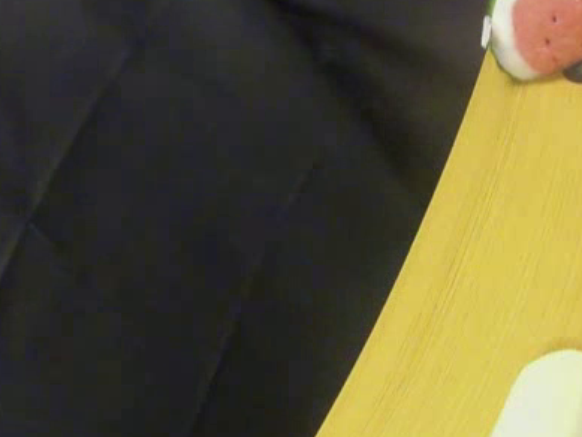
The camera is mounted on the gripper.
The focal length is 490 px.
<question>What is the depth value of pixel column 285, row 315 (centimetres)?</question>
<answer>~81.1 cm</answer>
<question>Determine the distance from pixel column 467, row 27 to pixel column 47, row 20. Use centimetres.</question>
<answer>~65.2 cm</answer>
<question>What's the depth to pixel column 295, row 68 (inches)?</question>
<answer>~33.2 in</answer>
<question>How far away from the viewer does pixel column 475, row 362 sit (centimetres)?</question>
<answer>~34.2 cm</answer>
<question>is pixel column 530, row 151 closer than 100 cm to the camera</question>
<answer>Yes</answer>
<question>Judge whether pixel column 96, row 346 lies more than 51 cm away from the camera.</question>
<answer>Yes</answer>
